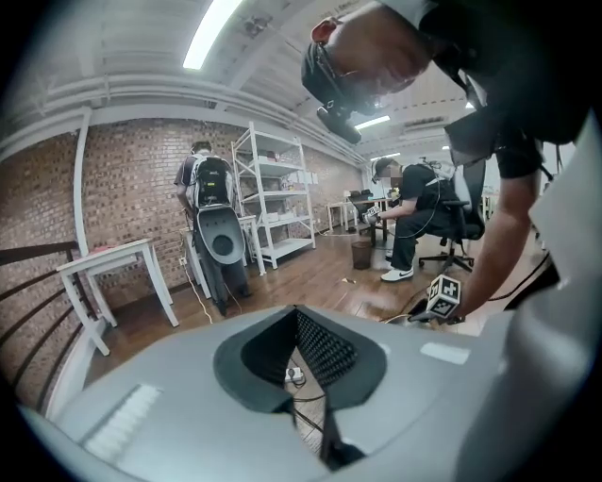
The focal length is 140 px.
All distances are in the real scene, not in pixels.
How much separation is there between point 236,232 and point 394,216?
1296mm

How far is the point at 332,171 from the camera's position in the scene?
162.47 inches

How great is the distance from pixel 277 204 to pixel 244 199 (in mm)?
778

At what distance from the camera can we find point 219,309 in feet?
3.579

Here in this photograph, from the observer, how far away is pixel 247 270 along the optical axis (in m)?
1.946

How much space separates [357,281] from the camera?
4.273 ft

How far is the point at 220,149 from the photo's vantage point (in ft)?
5.692

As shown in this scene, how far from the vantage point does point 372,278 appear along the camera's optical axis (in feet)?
4.233

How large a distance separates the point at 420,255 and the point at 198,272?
8.329 ft

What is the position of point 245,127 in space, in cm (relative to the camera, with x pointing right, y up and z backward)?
(-94.1, 193.9, -197.7)

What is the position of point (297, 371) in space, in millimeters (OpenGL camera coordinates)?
(-15, -626, -548)

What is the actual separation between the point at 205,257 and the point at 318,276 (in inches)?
43.81

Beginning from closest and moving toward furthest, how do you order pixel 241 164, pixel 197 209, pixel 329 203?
1. pixel 197 209
2. pixel 241 164
3. pixel 329 203

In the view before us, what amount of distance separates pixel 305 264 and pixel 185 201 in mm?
1521

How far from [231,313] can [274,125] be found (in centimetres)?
321.1

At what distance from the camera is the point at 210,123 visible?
155.7cm

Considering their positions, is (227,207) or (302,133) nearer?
(227,207)

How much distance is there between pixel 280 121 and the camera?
7.257 ft

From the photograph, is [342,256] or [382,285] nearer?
[382,285]

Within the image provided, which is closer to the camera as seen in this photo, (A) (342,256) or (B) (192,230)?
(B) (192,230)

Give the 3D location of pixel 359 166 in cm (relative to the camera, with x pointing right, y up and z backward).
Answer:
(240.1, 303.6, -520.2)

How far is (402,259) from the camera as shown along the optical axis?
3.557 ft

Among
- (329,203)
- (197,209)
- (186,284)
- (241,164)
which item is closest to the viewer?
(197,209)
